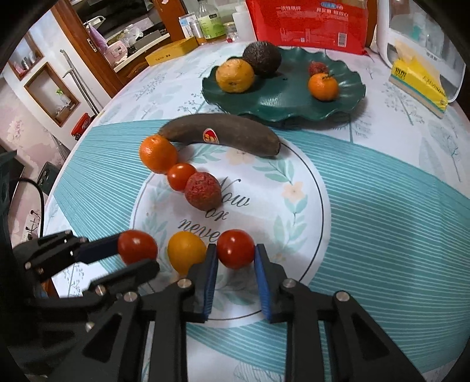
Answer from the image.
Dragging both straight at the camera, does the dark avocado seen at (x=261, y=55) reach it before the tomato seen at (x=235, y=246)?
No.
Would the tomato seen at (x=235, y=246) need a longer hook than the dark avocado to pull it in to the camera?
No.
